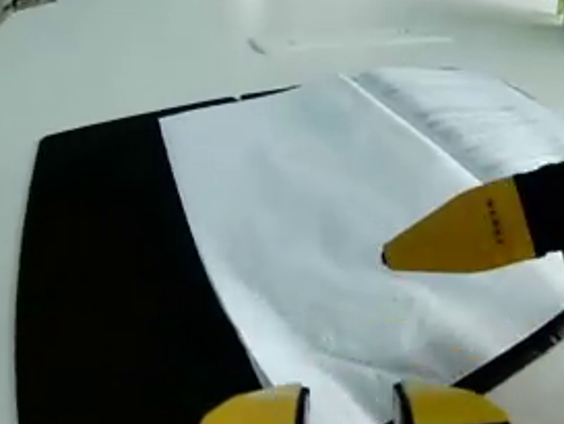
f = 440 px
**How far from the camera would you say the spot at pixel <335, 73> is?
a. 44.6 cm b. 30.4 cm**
a

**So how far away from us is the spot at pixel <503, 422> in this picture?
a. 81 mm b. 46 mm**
a

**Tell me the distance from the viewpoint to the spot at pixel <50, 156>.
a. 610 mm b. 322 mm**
b

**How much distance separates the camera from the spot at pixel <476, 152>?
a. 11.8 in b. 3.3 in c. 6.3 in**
a

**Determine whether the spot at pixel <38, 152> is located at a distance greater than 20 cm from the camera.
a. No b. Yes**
b

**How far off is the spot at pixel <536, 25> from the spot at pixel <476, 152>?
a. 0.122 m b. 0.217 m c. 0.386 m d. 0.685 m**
d

